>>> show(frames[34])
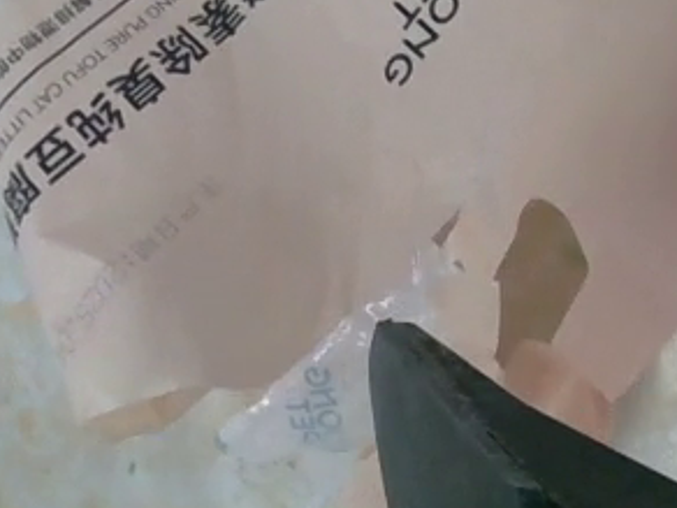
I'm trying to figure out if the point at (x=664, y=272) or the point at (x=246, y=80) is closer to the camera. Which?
The point at (x=664, y=272)
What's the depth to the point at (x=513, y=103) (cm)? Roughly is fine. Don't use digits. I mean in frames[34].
Twenty-one centimetres
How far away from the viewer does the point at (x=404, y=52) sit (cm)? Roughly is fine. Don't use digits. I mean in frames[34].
Twenty-three centimetres
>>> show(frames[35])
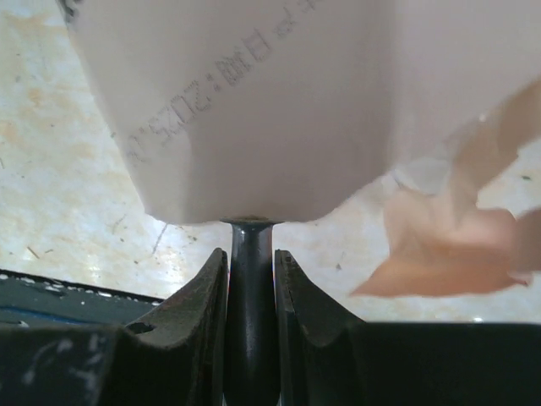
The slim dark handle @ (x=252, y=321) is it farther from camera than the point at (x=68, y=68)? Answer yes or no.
No
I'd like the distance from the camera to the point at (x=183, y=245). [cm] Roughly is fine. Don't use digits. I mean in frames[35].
Thirty-two centimetres
